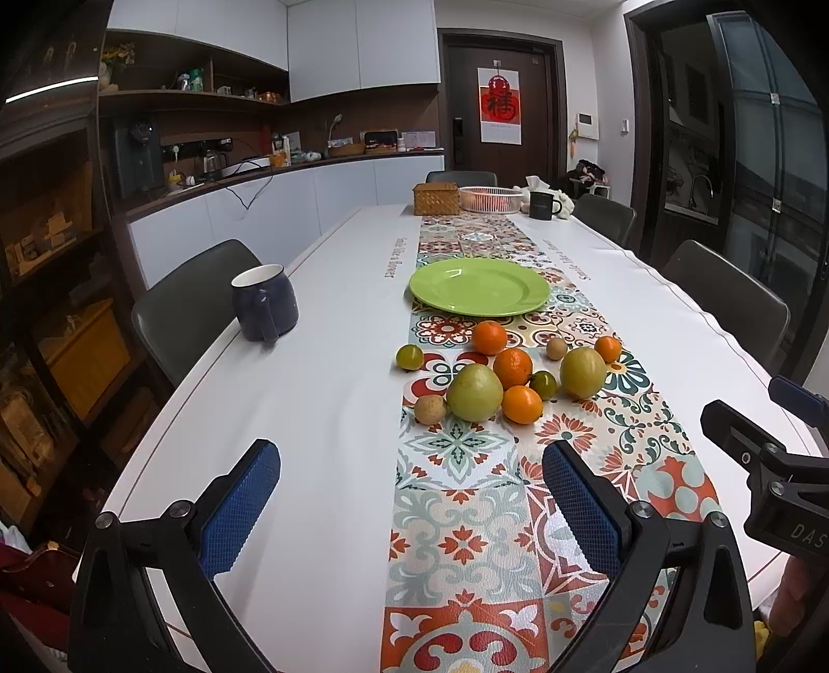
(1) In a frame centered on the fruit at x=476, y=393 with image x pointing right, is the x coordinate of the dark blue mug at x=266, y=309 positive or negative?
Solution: negative
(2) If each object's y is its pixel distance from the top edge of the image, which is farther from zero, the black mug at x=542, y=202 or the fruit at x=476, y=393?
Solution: the fruit
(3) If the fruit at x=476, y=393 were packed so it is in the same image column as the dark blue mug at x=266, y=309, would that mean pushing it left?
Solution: yes
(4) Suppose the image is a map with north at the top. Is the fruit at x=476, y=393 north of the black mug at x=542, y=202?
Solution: no
